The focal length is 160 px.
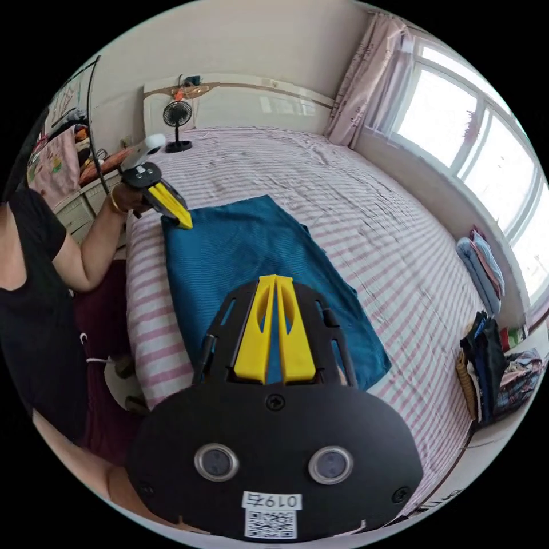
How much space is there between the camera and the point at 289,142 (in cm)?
108.8

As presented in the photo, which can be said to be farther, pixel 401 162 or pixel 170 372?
pixel 401 162

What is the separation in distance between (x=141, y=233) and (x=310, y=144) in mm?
1577

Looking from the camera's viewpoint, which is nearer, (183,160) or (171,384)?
(171,384)

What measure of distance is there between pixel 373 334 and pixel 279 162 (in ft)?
3.110

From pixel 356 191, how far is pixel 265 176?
1.696 ft

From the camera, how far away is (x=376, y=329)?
0.336 m

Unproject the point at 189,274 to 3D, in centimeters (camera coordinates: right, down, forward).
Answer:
(-17.0, -0.9, 28.4)

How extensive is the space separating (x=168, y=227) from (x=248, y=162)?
2.028ft

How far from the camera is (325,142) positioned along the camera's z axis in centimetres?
140.9

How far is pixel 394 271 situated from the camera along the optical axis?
0.461 metres

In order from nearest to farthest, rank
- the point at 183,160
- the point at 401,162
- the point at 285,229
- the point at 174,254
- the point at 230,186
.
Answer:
the point at 174,254 < the point at 285,229 < the point at 230,186 < the point at 183,160 < the point at 401,162

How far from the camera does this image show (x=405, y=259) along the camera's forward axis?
0.514m

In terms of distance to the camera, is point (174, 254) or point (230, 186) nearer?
point (174, 254)

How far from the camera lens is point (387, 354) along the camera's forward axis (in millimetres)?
301

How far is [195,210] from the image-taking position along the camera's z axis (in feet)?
1.334

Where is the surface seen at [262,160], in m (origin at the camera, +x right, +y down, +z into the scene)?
(-0.078, -0.655, 0.751)

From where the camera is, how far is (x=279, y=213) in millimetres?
473

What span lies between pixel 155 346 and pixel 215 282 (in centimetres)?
17.0

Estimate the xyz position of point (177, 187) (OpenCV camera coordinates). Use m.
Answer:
(-0.390, -0.358, 0.501)

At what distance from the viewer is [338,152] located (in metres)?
1.253

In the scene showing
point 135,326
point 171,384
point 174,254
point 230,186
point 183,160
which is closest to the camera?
point 171,384

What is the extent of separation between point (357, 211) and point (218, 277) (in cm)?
64.3
